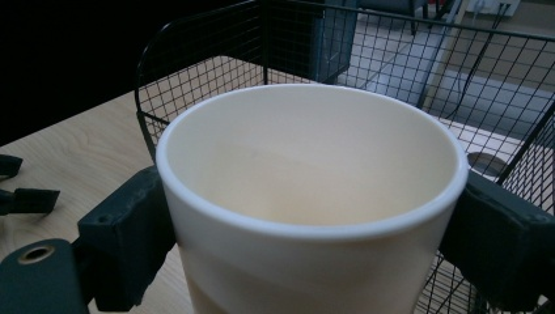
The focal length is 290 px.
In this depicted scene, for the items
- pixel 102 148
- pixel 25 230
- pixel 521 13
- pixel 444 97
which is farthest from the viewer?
pixel 444 97

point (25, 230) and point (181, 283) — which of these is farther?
point (25, 230)

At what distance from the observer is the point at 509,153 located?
1.209 ft

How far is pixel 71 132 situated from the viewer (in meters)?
0.412

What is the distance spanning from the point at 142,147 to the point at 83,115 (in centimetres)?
14.9

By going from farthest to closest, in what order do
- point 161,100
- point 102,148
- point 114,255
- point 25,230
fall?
point 161,100 > point 102,148 > point 25,230 > point 114,255

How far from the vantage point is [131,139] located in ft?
1.306

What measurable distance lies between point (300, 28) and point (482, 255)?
1481mm

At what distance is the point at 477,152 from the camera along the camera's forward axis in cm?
37.8

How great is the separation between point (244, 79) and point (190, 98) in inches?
4.44

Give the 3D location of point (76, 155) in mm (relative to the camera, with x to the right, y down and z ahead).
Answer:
(-264, -2, 373)

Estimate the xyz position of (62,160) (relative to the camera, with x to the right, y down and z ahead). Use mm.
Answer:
(-278, 5, 365)

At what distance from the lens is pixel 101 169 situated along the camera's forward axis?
352 mm

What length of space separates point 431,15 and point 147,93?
2988mm

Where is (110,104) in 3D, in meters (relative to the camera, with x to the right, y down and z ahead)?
(-0.280, -0.089, 0.476)

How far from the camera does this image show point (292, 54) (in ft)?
4.676

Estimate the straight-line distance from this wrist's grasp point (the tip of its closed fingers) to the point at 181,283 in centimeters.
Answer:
18.7

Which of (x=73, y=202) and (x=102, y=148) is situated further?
(x=102, y=148)

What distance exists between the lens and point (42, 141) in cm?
39.5

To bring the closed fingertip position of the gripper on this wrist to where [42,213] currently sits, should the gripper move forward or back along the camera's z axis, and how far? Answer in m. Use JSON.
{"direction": "forward", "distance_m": 0.185}

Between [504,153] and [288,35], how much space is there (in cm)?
116.5

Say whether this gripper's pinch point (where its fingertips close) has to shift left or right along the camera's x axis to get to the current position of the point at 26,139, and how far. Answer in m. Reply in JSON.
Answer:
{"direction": "left", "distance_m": 0.363}

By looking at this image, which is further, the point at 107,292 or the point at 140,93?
the point at 140,93

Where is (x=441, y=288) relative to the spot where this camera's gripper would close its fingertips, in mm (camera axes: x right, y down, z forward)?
(127, 102, 121)

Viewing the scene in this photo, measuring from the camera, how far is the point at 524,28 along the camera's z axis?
1.101 meters

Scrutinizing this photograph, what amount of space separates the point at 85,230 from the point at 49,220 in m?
0.308

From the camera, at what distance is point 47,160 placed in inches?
14.39
